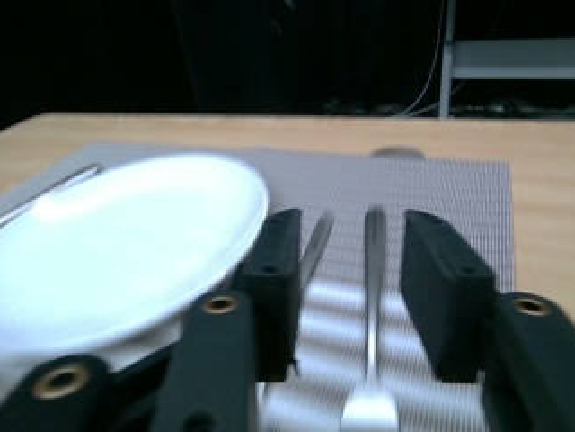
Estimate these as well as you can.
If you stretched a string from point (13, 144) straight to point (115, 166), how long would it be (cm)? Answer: Around 20.5 centimetres.
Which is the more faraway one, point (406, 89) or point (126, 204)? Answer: Point (406, 89) is more distant.
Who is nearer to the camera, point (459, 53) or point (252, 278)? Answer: It's point (252, 278).
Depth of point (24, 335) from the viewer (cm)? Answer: Depth: 21.5 centimetres.
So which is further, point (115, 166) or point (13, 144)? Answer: Point (13, 144) is more distant.
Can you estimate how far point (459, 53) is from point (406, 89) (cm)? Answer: Roughly 38.8 centimetres in a straight line.
